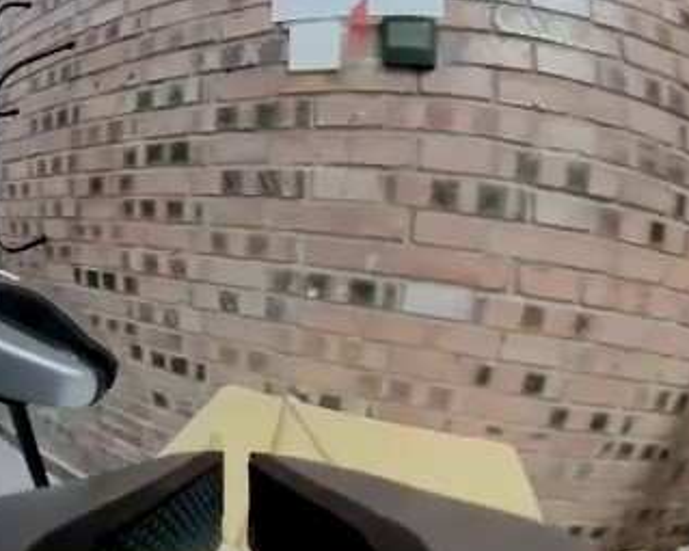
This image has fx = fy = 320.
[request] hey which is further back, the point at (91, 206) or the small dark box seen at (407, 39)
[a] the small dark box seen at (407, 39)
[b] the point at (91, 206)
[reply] b
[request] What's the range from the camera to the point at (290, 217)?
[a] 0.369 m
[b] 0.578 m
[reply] b
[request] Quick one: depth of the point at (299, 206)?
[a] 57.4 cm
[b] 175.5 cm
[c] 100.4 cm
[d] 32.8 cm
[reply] a
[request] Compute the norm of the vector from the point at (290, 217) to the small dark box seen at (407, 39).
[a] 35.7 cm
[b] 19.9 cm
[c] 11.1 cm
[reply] a
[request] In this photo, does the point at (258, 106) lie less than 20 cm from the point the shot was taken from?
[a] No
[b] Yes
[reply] a
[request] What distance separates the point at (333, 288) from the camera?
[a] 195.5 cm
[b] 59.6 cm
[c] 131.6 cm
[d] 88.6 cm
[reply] b
